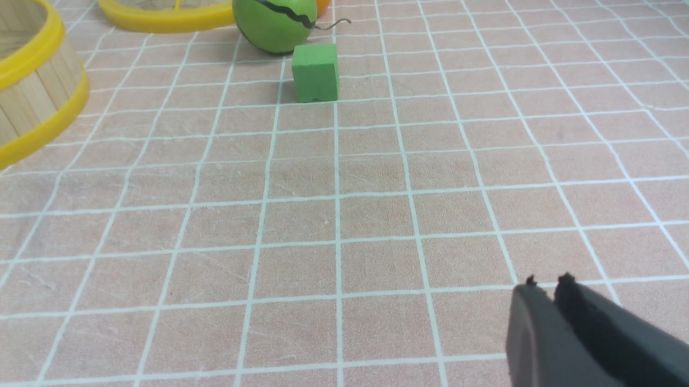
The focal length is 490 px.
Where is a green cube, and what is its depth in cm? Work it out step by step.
Pixel: (315, 72)
Opposite edges: (313, 44), (317, 102)
Apparent size = sqrt((317 - 313)^2 + (102 - 44)^2) = 58 px
Physical size ≈ 4.5 cm
Depth = focal length * physical size / apparent size = 490 * 4.5 / 58 = 38.0 cm
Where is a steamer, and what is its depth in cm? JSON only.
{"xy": [37, 102], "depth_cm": 36.5}
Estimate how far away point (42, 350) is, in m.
0.25
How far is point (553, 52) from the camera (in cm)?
44.5
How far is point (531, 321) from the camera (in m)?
0.09
